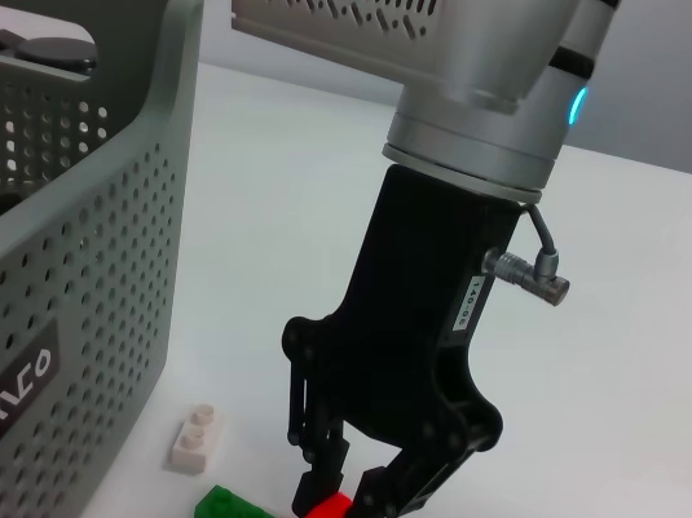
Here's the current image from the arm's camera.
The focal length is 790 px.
Grasp planning: width of the white block at <198, 441> (cm)? Answer: 1.7 cm
How far off is the green block at <224, 513> from the grey basket at <65, 279> (cm)? Answer: 13.1 cm
Which is the far one, the white block at <198, 441> or the grey basket? Answer: the white block
